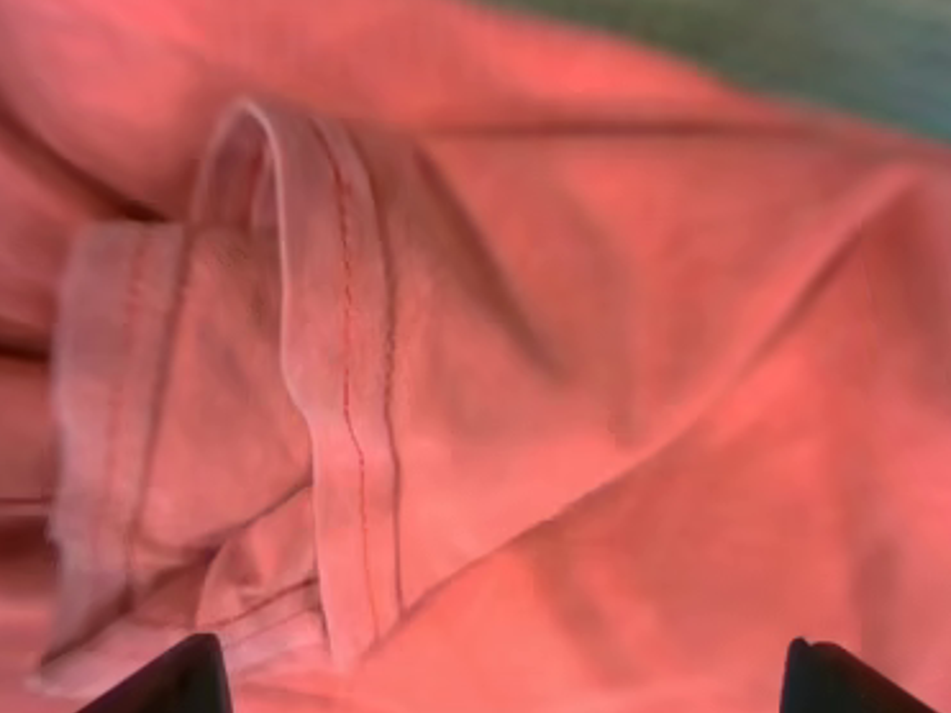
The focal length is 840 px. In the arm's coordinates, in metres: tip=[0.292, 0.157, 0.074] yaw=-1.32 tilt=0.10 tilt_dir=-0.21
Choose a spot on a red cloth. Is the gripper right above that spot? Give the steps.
Red cloth: pixel (529, 383)
Going straight down, the gripper lands at: (510, 430)
Gap right in the picture ≈ 0.003 m
Gap up in the picture ≈ 0.008 m
Picture right, in the arm's axes = (cos(yaw), sin(yaw)) = (cos(-1.32), sin(-1.32)) = (0.248, -0.969)
Picture up, in the arm's axes = (-sin(yaw), cos(yaw)) = (0.969, 0.248)
Move = gap right * picture right + gap up * picture up = 0.003 * (0.248, -0.969) + 0.008 * (0.969, 0.248) = (0.008, -0.001) m
Target = tip + move = (0.292, 0.157) + (0.008, -0.001) = (0.300, 0.156) m
Length of the move = sqrt(0.008^2 + (-0.001)^2) = 0.008 m
Lined up (within 0.02 m)? 0.008 < 0.02, so yes
